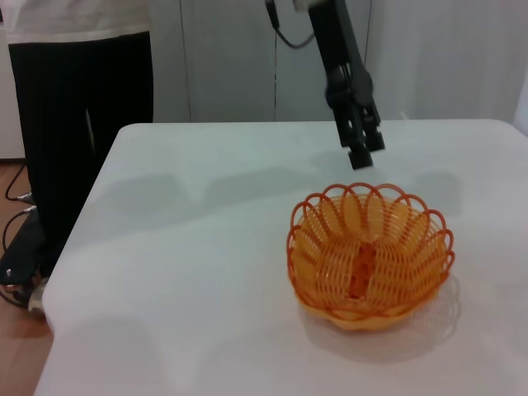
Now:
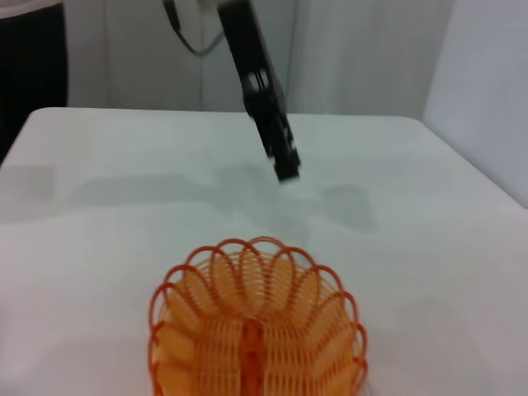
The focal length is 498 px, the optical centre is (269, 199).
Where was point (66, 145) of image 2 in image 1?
[153, 159]
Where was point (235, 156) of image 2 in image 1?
[313, 166]
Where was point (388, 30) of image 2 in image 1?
[471, 25]
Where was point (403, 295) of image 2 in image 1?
[496, 316]
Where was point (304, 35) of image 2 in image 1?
[380, 33]
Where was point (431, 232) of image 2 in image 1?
[525, 246]
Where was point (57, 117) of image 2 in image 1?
[144, 132]
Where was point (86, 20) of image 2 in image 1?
[166, 31]
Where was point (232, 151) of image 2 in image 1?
[310, 161]
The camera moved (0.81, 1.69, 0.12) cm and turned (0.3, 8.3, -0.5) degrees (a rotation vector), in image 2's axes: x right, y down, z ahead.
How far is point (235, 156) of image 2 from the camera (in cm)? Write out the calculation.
In image 1: (313, 166)
Lens distortion: small
Without the rotation = (313, 166) rotated by (-0.3, -8.3, 0.5) degrees = (241, 169)
Shift in y = 169 − 156 = 13 px
Pixels from centre = 169 − 199 = -30 px
Depth = (focal length × move down − pixels from centre × move ahead) / shift = (498 × 1.69 − (-30) × 0.12) / 13 = (841.62 − (-3.6)) / 13 = 845.22 / 13 = 65.0 cm
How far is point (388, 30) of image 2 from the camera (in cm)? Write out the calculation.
In image 1: (471, 25)
Lens distortion: small
Without the rotation = (471, 25) rotated by (-0.3, -8.3, 0.5) degrees = (392, 37)
Shift in y = 37 − 30 = 7 px, too small to triangulate
Estimated depth ≈ 106.4 cm
